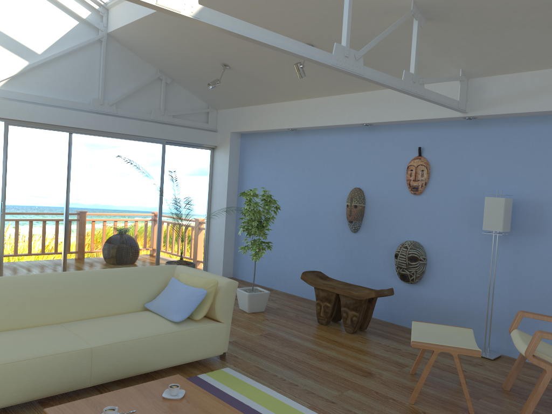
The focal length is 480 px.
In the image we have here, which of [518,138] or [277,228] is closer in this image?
[518,138]

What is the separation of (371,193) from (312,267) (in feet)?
4.24

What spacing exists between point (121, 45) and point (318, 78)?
2742 millimetres

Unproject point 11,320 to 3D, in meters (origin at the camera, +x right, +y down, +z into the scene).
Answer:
(-1.82, 0.78, 3.28)

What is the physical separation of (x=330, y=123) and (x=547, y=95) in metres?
2.36

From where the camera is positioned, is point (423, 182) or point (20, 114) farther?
point (20, 114)

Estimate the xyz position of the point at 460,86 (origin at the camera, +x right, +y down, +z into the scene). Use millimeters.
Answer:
(1696, -1110, 4404)

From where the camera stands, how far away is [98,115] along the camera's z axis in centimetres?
605

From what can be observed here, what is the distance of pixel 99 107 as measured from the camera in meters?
6.10

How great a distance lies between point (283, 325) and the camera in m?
4.93

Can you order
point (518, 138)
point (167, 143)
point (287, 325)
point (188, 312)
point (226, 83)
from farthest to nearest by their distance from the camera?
point (167, 143)
point (226, 83)
point (287, 325)
point (518, 138)
point (188, 312)

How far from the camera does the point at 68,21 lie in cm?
582

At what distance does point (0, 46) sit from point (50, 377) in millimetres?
4132

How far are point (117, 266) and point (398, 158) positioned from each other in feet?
12.8

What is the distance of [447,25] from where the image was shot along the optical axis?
3.91m

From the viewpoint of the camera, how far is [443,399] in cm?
337

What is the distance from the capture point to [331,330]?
4.86m

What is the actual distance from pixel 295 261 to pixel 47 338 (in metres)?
3.75

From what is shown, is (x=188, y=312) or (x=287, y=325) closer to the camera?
(x=188, y=312)

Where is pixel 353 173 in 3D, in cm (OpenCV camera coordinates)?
(93, -40, 572)

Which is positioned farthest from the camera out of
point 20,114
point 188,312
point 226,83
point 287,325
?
point 226,83

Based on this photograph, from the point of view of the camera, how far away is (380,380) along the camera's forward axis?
3.63 m

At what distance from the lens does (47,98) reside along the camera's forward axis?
5671 mm
